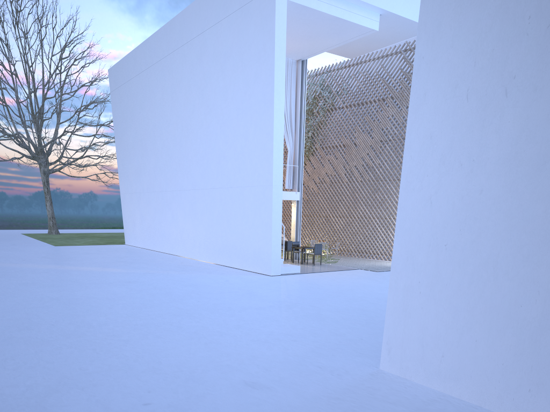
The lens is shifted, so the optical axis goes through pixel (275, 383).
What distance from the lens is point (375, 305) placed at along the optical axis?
5210 mm

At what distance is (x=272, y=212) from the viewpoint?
23.0ft

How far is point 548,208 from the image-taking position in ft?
6.70

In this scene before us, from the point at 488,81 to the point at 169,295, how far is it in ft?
13.7

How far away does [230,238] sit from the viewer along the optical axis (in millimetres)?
8193

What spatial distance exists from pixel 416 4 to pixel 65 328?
7.72m

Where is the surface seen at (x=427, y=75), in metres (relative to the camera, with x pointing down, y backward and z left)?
(-1.67, -2.39, -0.82)

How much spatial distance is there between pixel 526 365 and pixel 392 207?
333 inches

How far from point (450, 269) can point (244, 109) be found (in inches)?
240

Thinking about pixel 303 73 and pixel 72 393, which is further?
pixel 303 73

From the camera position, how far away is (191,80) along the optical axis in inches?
324

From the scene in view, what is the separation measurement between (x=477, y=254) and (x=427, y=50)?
3.70 feet

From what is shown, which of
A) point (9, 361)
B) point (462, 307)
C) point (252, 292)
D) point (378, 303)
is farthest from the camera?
point (252, 292)

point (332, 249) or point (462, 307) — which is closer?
point (462, 307)

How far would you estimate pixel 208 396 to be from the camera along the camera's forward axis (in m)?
2.58

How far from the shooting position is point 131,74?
1035 cm

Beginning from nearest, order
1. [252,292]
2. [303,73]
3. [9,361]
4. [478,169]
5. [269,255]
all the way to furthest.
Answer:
[478,169] → [9,361] → [252,292] → [269,255] → [303,73]

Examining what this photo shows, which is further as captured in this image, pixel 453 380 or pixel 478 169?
pixel 453 380

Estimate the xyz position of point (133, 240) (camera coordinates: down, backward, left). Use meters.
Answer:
(-4.05, -12.47, 3.99)

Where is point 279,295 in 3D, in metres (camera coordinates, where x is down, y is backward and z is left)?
(-1.13, -5.68, -0.06)

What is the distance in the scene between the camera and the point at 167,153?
964 centimetres

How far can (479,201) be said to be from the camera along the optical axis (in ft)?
7.52

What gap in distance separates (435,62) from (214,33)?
6.72 metres
